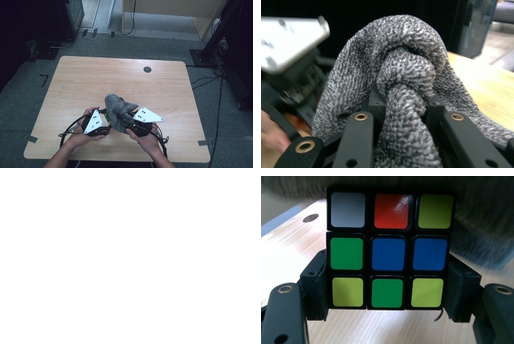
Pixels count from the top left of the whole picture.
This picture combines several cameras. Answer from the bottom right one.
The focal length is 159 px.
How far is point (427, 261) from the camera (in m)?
0.08
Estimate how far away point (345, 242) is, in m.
0.08
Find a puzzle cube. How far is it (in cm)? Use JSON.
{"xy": [388, 251], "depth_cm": 8.2}
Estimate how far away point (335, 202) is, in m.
0.08
